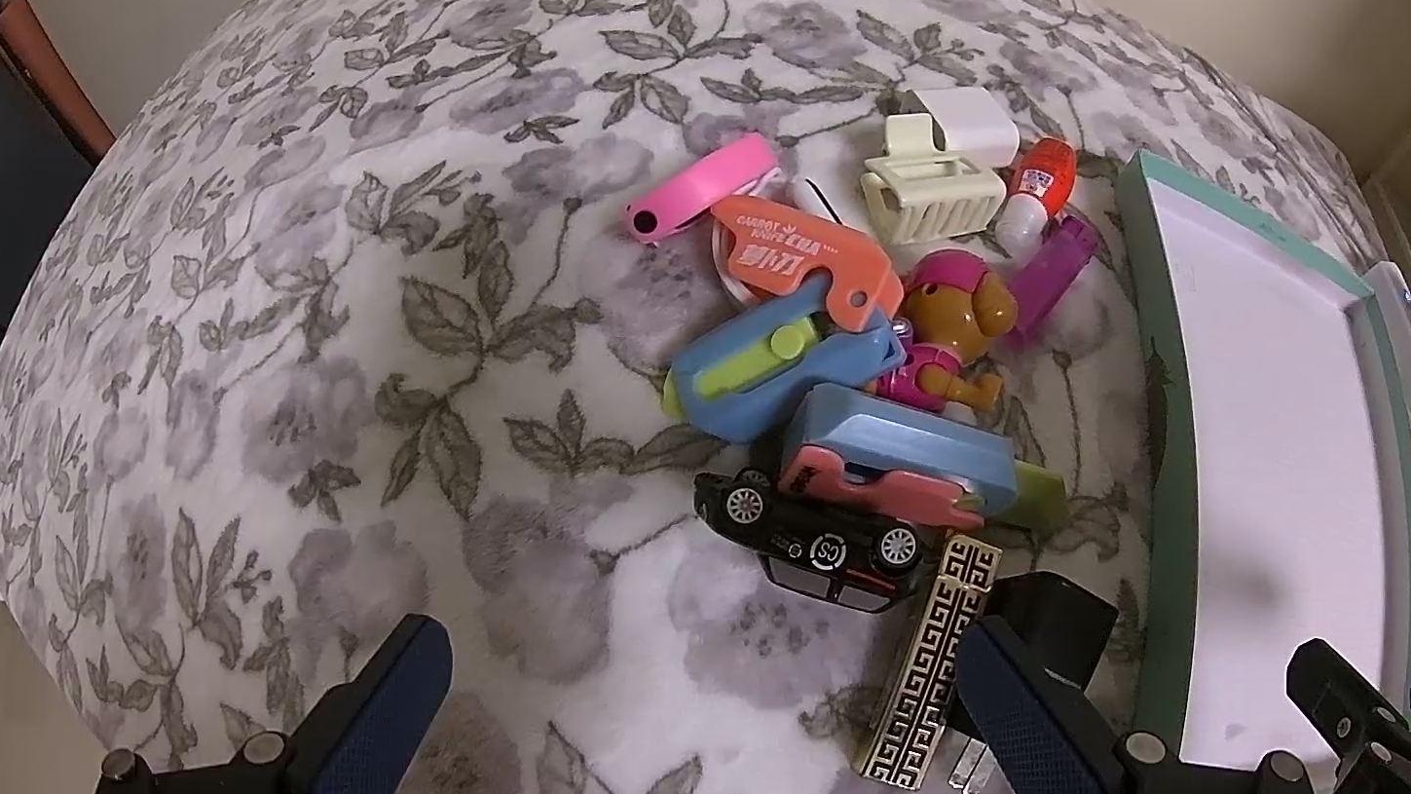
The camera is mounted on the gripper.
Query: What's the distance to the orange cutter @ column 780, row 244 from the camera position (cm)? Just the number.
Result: 17.9
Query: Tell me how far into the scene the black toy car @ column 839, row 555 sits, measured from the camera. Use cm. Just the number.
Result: 15.9
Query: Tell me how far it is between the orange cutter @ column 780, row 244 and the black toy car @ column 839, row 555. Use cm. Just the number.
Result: 9.6
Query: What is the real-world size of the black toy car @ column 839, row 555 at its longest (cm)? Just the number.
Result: 6.7
